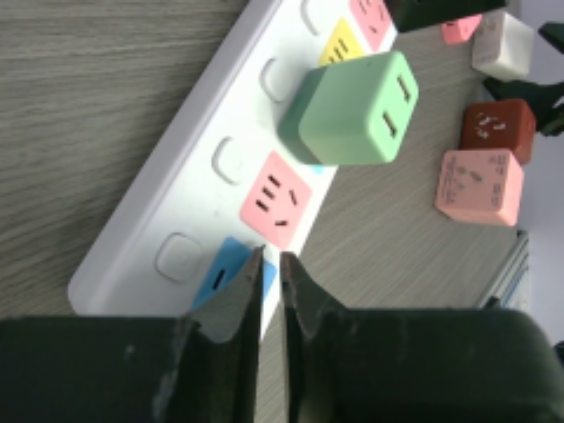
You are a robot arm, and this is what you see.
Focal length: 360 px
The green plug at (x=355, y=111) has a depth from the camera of 131 mm.
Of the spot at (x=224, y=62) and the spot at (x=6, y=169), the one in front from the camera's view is the spot at (x=6, y=169).
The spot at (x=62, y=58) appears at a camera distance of 123 mm.
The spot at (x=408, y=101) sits 144 mm from the camera.
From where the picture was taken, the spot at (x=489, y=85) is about 412 mm away.
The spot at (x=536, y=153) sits 596 mm from the camera.
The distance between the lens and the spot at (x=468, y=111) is 376 mm.
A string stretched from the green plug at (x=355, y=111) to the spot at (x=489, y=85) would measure 369 mm.
